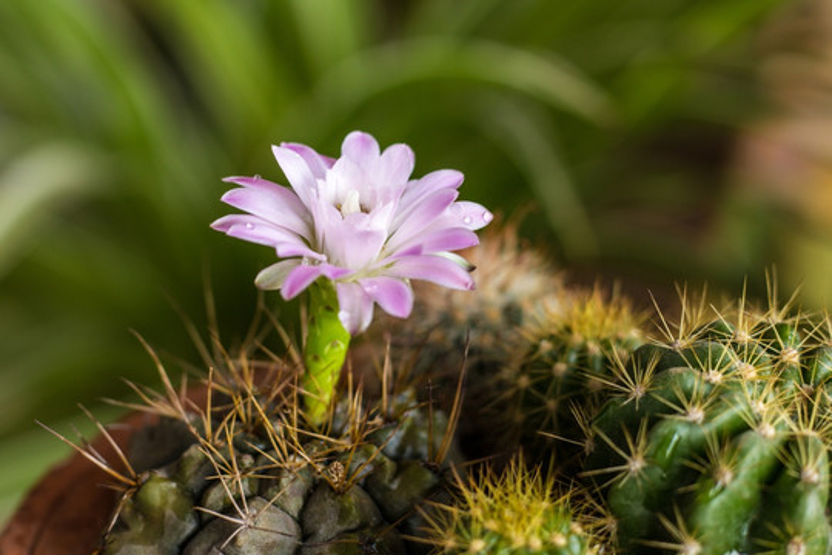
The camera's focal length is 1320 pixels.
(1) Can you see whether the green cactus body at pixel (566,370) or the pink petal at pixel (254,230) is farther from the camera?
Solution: The green cactus body
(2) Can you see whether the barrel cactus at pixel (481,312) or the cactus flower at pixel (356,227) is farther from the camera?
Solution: The barrel cactus
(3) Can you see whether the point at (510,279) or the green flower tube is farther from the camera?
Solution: The point at (510,279)
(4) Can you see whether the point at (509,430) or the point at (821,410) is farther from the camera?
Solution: The point at (509,430)
